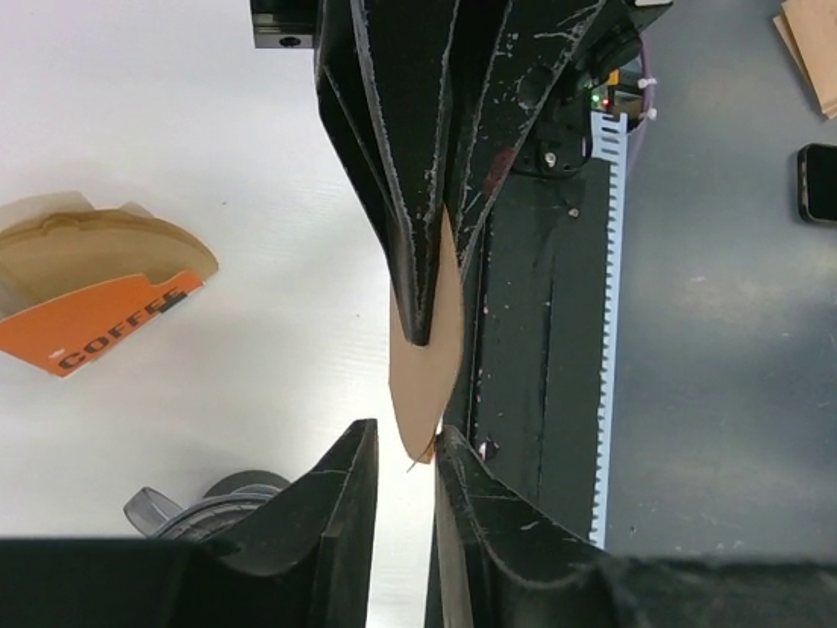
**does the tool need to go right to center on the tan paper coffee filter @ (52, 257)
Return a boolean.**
False

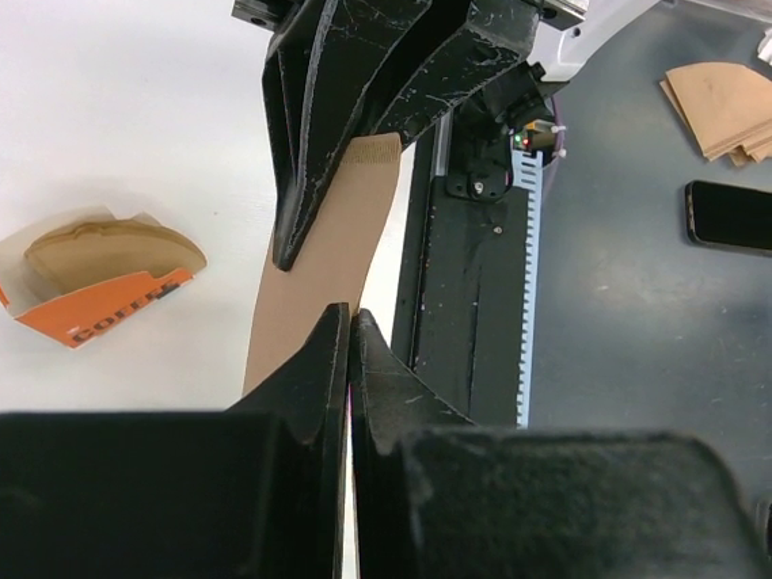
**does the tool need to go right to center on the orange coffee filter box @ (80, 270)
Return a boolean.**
False

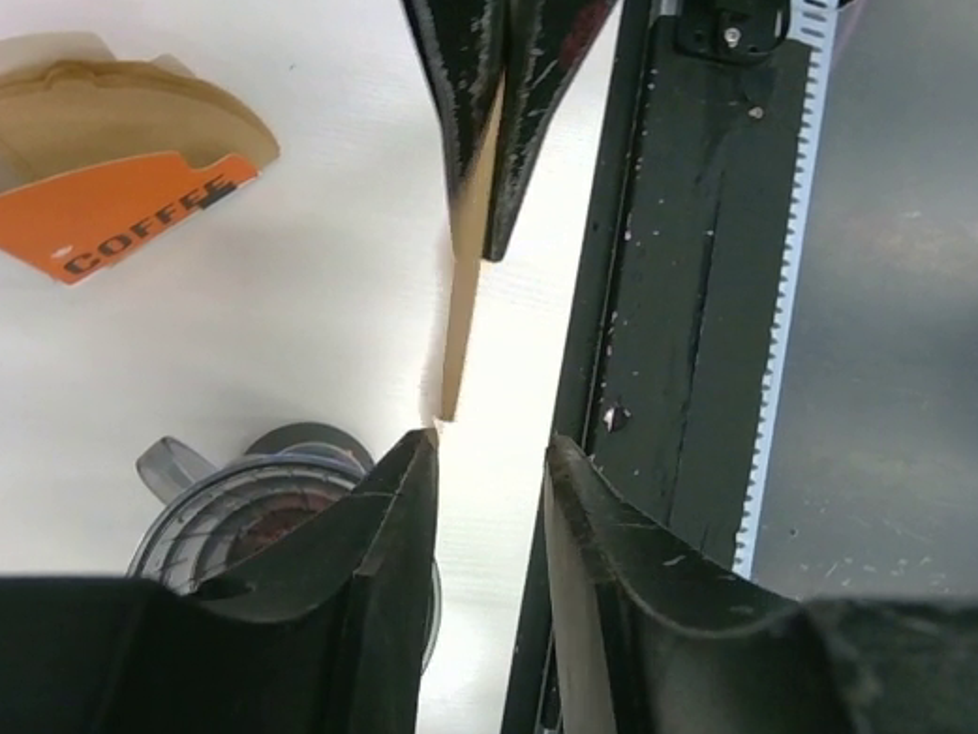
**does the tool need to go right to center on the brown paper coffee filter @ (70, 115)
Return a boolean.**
False

